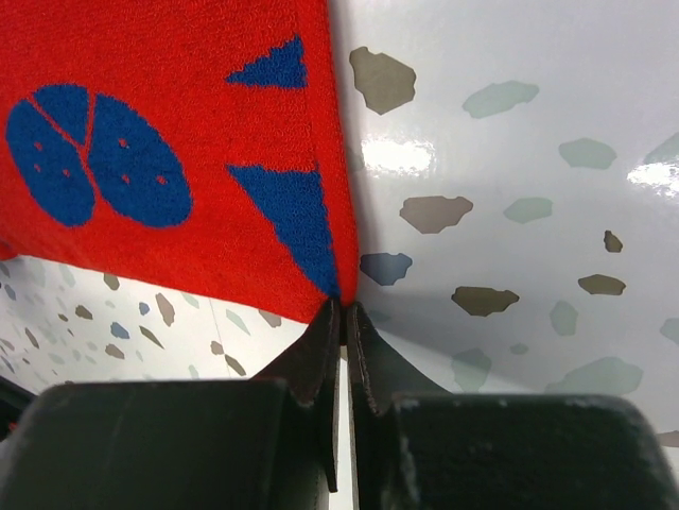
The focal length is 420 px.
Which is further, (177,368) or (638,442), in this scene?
(177,368)

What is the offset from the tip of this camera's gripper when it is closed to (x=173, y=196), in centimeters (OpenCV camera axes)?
(-6.4, -4.3, 0.7)

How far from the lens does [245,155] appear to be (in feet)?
0.440

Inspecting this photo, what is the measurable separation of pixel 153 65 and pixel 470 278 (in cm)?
12.1

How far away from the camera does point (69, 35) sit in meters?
0.143

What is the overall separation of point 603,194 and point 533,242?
0.020 meters

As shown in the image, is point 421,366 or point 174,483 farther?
point 421,366

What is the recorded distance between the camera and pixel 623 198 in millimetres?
96

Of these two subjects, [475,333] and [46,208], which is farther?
[46,208]

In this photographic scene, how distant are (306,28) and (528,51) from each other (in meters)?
0.055

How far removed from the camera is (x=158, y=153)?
0.150 m

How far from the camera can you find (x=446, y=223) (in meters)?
0.120

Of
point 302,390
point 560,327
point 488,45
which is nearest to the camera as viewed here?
point 302,390

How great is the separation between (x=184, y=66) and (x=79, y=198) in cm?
9.4

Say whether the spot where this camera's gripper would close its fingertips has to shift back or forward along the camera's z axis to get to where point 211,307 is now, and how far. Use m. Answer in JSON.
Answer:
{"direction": "forward", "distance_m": 0.043}

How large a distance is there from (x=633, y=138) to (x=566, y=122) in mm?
14

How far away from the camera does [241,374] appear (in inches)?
8.18

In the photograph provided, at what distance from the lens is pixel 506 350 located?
13.1 centimetres

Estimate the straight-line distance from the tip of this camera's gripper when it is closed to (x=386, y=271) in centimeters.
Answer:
2.4

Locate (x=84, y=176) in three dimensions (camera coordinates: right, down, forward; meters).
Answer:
(-0.112, -0.036, 0.175)

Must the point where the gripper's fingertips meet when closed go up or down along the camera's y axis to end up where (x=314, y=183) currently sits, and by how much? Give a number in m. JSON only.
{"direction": "up", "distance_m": 0.042}

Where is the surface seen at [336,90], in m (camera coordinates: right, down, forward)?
(-0.003, -0.047, 0.115)

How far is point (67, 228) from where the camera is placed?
0.200 meters

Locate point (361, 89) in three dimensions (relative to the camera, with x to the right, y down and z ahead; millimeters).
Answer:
(4, -46, 112)

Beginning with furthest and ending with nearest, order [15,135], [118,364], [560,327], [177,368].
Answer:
[118,364]
[177,368]
[15,135]
[560,327]

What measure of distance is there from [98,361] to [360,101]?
0.887 ft

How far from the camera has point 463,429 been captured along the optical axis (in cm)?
3.1
